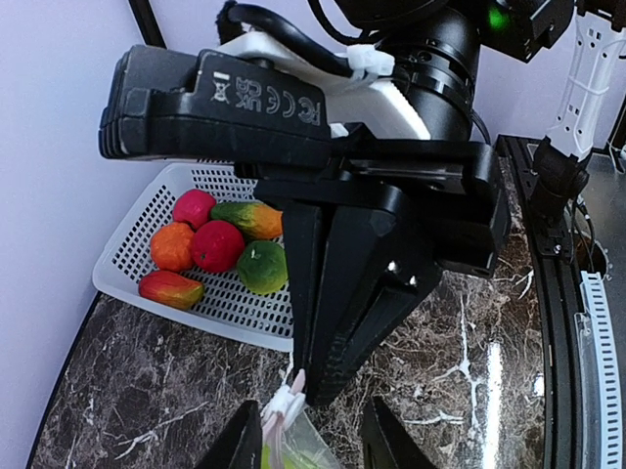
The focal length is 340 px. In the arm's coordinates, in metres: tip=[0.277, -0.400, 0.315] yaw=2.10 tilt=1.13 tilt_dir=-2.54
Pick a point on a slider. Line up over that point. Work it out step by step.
Slider: pixel (286, 402)
Going straight down, the gripper lands at: (353, 455)
Offset right in the picture ≈ -0.014 m
Offset up in the picture ≈ 0.008 m
Picture right, in the arm's axes = (cos(yaw), sin(yaw)) = (cos(2.10), sin(2.10)) = (-0.505, 0.863)
Picture up, in the arm's axes = (-sin(yaw), cos(yaw)) = (-0.863, -0.505)
Move = offset right × picture right + offset up × picture up = -0.014 × (-0.505, 0.863) + 0.008 × (-0.863, -0.505) = (0.000, -0.016) m
Target = tip + move = (0.277, -0.400) + (0.000, -0.016) = (0.277, -0.416) m
Length of the move = √(0.000² + (-0.016)²) = 0.016 m
Lined up already (within 0.02 m)? 0.016 < 0.02, so yes
